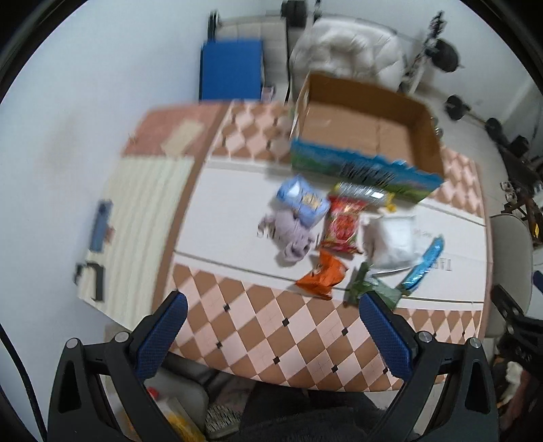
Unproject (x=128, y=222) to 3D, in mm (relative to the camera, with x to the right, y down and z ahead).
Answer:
(-361, -19, 431)

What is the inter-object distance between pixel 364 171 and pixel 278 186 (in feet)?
0.567

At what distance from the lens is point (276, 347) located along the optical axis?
1.077 ft

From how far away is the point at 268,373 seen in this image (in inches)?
12.36

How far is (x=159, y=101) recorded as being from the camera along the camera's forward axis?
1.916ft

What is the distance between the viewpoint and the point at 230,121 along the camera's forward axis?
1.597 feet

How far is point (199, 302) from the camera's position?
361 millimetres

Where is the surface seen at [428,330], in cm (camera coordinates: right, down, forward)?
(32.1, 20.6, 30.5)

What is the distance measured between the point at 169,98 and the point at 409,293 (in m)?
0.972

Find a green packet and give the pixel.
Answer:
(367, 287)

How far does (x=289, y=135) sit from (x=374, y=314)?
17.81 inches

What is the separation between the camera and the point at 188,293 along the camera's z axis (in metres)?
0.366

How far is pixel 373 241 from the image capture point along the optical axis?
0.365 m

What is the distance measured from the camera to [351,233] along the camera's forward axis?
36.0 cm

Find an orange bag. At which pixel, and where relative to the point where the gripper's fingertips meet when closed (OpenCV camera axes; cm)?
(322, 275), offset (8.5, 4.2, 21.3)

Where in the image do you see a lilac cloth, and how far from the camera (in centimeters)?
[292,238], 36.6 centimeters

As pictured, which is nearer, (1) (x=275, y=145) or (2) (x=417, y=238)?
(2) (x=417, y=238)

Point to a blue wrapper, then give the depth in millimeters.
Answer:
[424,264], 335 millimeters

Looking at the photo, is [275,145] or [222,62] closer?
[275,145]

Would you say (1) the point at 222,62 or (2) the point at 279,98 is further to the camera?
(2) the point at 279,98

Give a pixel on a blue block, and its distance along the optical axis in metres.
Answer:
(232, 70), 0.725 metres

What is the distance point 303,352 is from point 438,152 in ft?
1.675

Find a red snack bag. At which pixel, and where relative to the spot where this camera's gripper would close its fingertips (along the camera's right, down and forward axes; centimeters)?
(343, 226), offset (12.7, -4.2, 23.2)
